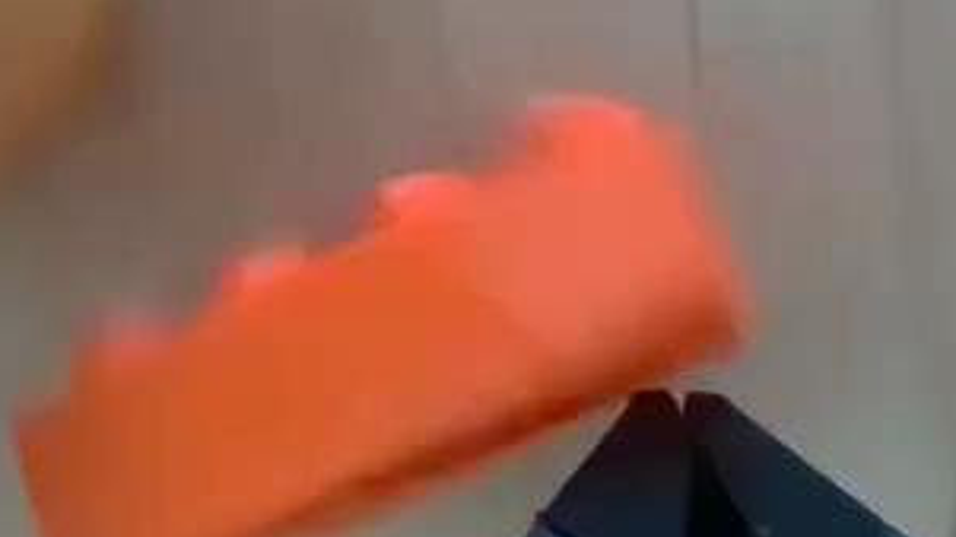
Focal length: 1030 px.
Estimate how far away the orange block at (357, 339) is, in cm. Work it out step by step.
Physical size ~ 2.5 cm
Opposite edges: (319, 254), (423, 482)
Apparent size = sqrt((423 - 319)**2 + (482 - 254)**2) = 251 px
Distance from the camera = focal length * physical size / apparent size = 1030 * 2.5 / 251 = 10.3 cm
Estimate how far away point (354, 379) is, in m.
0.099
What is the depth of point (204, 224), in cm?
11.9
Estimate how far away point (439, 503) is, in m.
0.123
